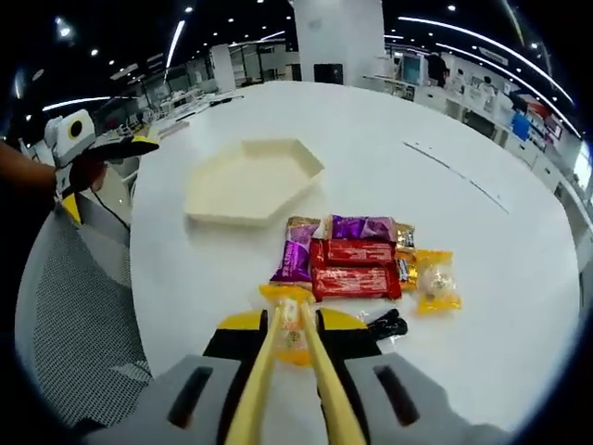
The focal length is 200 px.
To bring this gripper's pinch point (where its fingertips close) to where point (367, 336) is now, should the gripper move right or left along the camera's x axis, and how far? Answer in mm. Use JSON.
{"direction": "right", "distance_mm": 22}

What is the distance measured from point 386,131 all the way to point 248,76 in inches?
247.70

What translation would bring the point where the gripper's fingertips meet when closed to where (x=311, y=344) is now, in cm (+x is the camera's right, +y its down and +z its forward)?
(-0.3, -0.3, -5.5)

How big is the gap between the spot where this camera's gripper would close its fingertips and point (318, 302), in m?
0.043

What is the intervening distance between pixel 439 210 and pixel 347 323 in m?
0.241

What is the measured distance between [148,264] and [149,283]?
0.032m

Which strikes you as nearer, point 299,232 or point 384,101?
point 299,232

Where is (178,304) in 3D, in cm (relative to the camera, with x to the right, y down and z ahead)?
(-12.6, 8.8, 17.4)

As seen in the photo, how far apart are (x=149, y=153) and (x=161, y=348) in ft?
2.244

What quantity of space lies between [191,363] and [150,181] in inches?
18.91

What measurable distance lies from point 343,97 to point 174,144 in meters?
0.700

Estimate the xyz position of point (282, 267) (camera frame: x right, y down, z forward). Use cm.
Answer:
(-1.1, 4.1, 18.2)

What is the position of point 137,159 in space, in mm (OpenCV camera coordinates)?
(-1280, -532, 1162)

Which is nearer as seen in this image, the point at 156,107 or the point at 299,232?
the point at 299,232

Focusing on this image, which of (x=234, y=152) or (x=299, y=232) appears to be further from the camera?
(x=234, y=152)

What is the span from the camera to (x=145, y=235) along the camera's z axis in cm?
25.2

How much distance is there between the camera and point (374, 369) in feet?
0.167

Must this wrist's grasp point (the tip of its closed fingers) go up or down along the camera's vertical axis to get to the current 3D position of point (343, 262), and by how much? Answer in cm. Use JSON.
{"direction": "up", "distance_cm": 1.9}

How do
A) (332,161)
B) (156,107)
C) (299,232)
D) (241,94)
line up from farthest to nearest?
(156,107) → (241,94) → (332,161) → (299,232)

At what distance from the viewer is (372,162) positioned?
31.5 centimetres

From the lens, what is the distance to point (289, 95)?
819 millimetres

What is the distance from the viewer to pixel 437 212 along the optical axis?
0.222 m

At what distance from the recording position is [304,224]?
21.3 centimetres

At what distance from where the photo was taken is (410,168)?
0.299 m

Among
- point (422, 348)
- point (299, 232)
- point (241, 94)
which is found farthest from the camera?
point (241, 94)

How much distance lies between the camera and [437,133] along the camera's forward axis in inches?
16.79

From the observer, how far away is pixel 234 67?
4.329 metres
